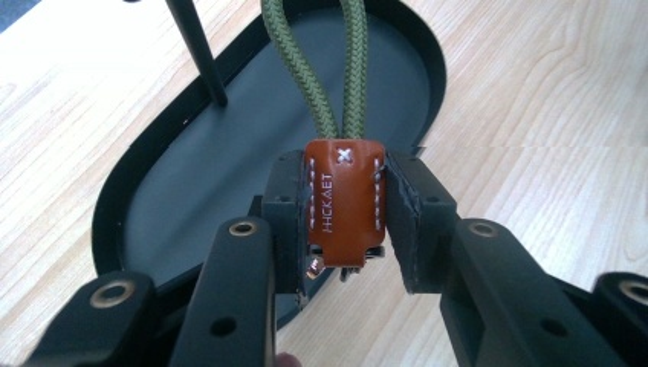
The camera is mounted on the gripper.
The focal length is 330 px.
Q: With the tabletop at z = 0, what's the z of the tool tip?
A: ~13.9 centimetres
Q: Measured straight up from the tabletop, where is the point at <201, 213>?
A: ~0.0 centimetres
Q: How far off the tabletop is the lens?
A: ~24.2 centimetres
